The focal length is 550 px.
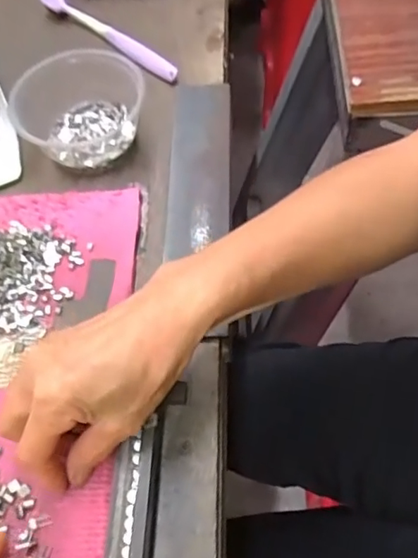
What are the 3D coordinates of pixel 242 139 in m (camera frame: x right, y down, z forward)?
(0.089, -0.376, 1.513)

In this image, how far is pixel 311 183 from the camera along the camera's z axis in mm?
346

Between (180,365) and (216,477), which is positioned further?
(216,477)

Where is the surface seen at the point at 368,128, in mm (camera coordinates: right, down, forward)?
(160, -152, 564)

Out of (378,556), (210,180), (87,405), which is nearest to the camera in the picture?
(87,405)

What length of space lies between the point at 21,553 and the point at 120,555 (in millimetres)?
63

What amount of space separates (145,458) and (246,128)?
1.30 meters

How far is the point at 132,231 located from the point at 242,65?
1.19 m

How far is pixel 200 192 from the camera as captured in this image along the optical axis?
1.448ft

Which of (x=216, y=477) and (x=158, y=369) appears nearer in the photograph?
(x=158, y=369)

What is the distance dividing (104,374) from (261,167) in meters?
0.83

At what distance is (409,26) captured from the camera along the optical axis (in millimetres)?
587

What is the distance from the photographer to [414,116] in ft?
1.80

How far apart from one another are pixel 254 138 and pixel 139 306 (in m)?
1.29

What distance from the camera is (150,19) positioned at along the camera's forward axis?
0.56 meters

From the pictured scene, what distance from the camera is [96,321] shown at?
30.0cm

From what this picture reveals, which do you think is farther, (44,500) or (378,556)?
(378,556)

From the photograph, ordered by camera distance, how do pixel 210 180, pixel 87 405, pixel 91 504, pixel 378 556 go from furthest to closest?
pixel 378 556 > pixel 210 180 > pixel 91 504 > pixel 87 405

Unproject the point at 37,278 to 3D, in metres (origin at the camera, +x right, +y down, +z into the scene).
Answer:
(-0.125, 0.000, 0.401)

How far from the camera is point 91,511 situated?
321mm

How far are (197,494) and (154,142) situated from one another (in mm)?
294

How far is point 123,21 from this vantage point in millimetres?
549

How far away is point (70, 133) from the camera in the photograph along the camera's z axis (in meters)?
0.48
